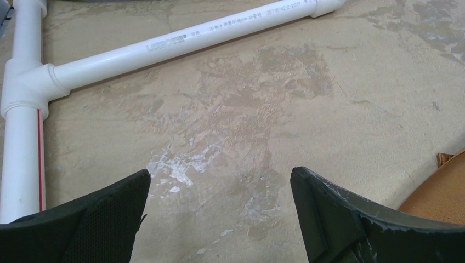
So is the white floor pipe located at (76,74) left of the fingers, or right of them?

Left

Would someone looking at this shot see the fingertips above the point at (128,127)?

No

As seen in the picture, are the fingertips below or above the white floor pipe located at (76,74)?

Below

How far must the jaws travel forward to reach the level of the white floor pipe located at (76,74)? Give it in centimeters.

12.1 centimetres

